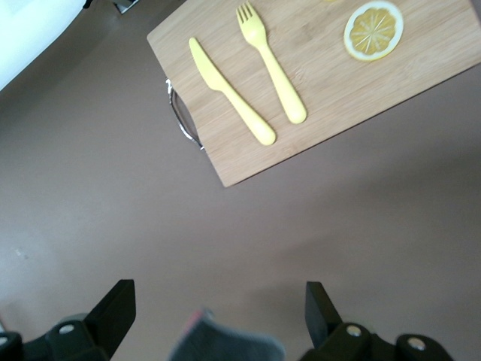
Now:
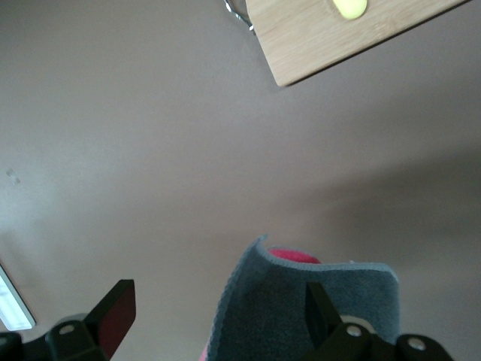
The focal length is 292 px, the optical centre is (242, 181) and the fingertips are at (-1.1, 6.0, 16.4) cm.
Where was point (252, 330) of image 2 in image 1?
out of view
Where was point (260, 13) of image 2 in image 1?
[208, 139]
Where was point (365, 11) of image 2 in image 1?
[275, 140]
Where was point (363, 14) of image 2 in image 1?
[274, 142]
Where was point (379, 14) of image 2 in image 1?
[285, 142]
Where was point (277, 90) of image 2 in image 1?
[225, 188]
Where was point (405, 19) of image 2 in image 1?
[302, 145]
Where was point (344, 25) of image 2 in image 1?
[264, 148]
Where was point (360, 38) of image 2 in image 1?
[275, 156]
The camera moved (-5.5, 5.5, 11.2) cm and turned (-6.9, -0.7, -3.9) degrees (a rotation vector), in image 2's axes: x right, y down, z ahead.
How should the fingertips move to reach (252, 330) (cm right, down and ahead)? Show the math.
Same point in image 1: out of view, so can't triangulate
Estimated depth ≈ 16.9 cm
Right of the camera = (x − centre x) × depth / focal length = (252 − 242) × 16.9 / 292 = 0.6 cm
Down from the camera = (y − centre y) × depth / focal length = (330 − 181) × 16.9 / 292 = 8.6 cm
From the fingertips = (right, down, depth) − fingertips = (0.6, 8.6, 16.9) − (-1.1, 6.0, 16.4) = (1.7, 2.6, 0.5) cm
Between the fingers? no
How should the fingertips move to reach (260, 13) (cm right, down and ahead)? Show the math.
Same point in image 1: (208, 139)
Lens distortion: small
With the camera's turn undone = (208, 139) rotated by (6.9, 0.7, 3.9) degrees = (215, 100)
Parallax in y = 100 − 13 = 87 px
Pixels from centre = 100 − 181 = -81 px
Depth = (focal length × move down − pixels from centre × move ahead) / parallax = (292 × 5.5 − (-81) × 11.2) / 87 = (1606 − (-907.2)) / 87 = 2513.2 / 87 = 28.9 cm
Right of the camera = (x − centre x) × depth / focal length = (260 − 242) × 28.9 / 292 = 1.8 cm
Down from the camera = (y − centre y) × depth / focal length = (13 − 181) × 28.9 / 292 = -16.6 cm
From the fingertips = (right, down, depth) − fingertips = (1.8, -16.6, 28.9) − (-1.1, 6.0, 16.4) = (2.9, -22.6, 12.5) cm
Between the fingers? no
